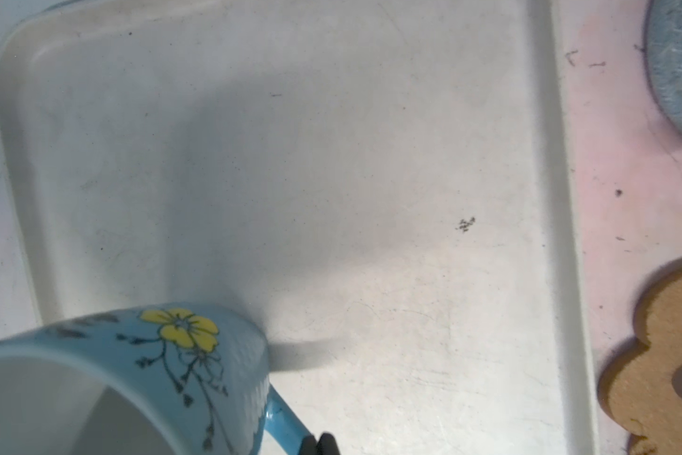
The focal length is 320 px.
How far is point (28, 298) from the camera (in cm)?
18.6
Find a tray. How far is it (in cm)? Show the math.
Pixel: (282, 131)
Endpoints: (31, 275), (572, 223)
Size in the image = √((572 − 31)² + (275 − 223)²) = 543 px
Real size ≈ 28.5 cm
Distance from the camera = focal length × real size ÷ size in the image = 320 × 28.5 ÷ 543 = 16.8 cm
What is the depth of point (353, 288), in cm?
16.3
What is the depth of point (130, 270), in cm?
17.5
